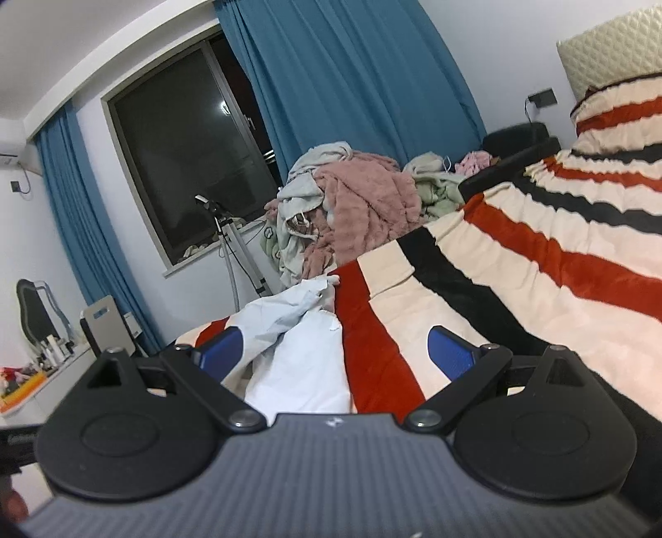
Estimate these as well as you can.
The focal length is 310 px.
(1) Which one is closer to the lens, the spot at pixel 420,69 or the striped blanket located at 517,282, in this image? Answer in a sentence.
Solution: Out of the spot at pixel 420,69 and the striped blanket located at 517,282, closest to the camera is the striped blanket located at 517,282.
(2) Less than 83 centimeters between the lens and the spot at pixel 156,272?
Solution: No.
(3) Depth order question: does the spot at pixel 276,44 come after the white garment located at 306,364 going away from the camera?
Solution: Yes.
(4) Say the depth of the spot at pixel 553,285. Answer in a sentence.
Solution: The distance between the lens and the spot at pixel 553,285 is 38 centimeters.
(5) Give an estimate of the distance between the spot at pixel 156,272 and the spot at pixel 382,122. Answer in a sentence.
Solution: Between the spot at pixel 156,272 and the spot at pixel 382,122, the distance is 187 centimeters.
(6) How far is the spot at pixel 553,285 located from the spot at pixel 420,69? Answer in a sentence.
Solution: Going straight from the spot at pixel 553,285 to the spot at pixel 420,69 covers 198 centimeters.
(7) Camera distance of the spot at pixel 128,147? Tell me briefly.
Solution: The spot at pixel 128,147 sits 179 centimeters from the camera.
